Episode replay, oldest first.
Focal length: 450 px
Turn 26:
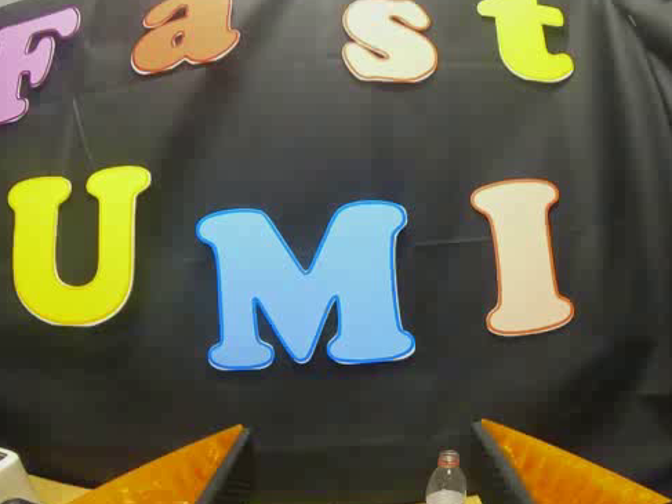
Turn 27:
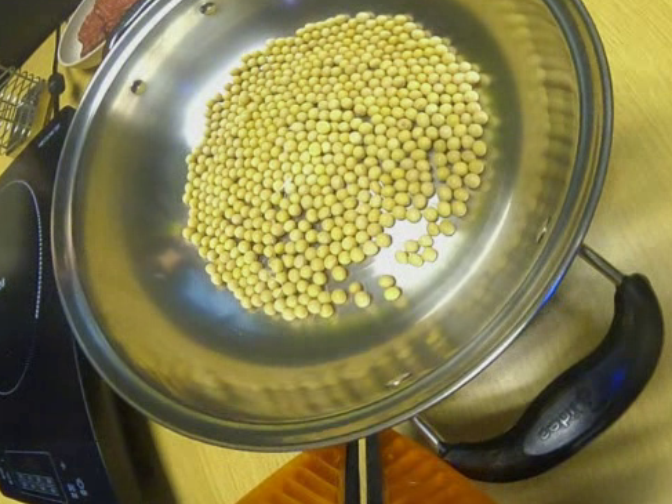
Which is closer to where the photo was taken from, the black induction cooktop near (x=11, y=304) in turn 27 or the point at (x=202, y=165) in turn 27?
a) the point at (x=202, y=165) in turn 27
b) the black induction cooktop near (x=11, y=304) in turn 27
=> a
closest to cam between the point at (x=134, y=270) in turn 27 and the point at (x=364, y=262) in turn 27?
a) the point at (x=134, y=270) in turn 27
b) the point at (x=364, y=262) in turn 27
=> b
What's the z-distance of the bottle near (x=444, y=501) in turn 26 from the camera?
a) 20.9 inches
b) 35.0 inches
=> a
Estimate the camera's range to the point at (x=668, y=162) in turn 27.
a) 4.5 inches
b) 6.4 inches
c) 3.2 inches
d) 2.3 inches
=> b
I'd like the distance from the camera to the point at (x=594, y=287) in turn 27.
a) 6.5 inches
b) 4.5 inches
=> a
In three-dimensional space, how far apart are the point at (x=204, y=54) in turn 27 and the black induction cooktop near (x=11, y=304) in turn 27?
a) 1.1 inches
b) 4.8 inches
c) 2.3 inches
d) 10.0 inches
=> d
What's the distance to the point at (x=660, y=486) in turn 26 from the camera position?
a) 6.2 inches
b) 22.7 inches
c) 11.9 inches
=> b
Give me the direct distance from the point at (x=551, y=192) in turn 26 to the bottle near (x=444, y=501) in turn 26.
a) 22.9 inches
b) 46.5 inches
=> a
